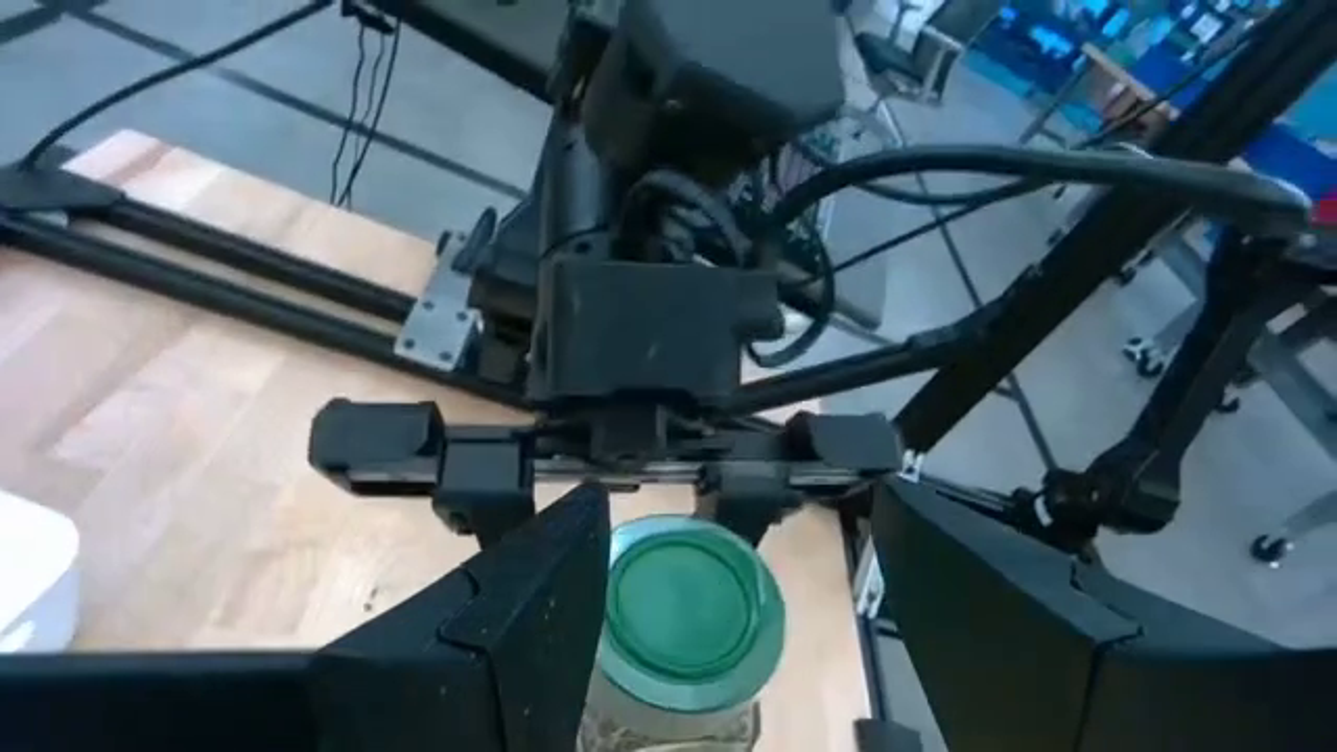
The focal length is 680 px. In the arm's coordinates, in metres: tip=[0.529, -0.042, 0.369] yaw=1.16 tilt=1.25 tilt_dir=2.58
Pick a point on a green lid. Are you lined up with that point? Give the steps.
Green lid: at (686, 606)
Going straight down, the gripper lands at: (645, 617)
Error right in the image ≈ 0.007 m
Error up in the image ≈ 0.003 m
Image right, in the arm's axes = (cos(yaw), sin(yaw)) = (cos(1.16), sin(1.16)) = (0.399, 0.917)
Image up, in the arm's axes = (-sin(yaw), cos(yaw)) = (-0.917, 0.399)
Move = error right · image right + error up · image up = 0.007 · (0.399, 0.917) + 0.003 · (-0.917, 0.399) = (0.000, 0.008) m
Target = tip + move = (0.529, -0.042) + (0.000, 0.008) = (0.529, -0.034) m
Length of the move = √(0.000² + 0.008²) = 0.008 m
Lined up (within 0.02 m)? 0.008 < 0.02, so yes
